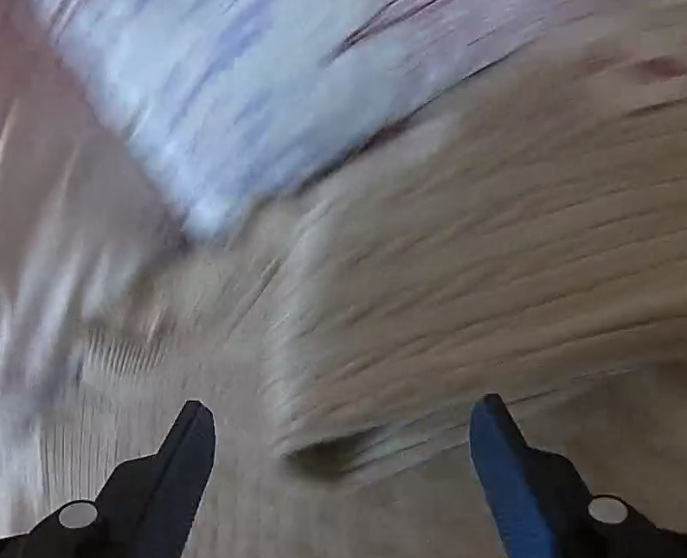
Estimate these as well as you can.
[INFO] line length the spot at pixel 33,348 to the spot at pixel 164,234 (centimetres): 15.7
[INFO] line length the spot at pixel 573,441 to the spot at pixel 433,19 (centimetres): 19.3
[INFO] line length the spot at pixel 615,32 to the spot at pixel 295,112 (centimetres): 16.9
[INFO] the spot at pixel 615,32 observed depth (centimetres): 21.1
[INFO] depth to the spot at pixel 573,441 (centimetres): 14.5
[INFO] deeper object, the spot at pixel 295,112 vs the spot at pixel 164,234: spot at pixel 164,234
